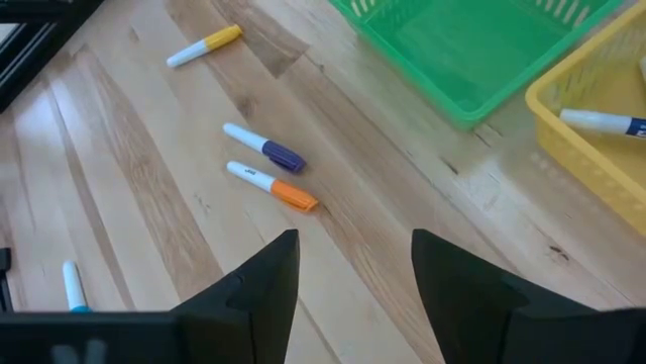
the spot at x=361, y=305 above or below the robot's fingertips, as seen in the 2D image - Below.
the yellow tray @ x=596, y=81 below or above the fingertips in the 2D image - Above.
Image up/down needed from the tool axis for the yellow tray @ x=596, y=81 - Up.
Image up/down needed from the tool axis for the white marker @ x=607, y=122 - Up.
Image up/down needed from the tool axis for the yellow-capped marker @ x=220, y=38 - Up.
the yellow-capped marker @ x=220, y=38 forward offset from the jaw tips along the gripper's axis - 24.1 centimetres.
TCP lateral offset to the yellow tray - Right 14.1 centimetres.
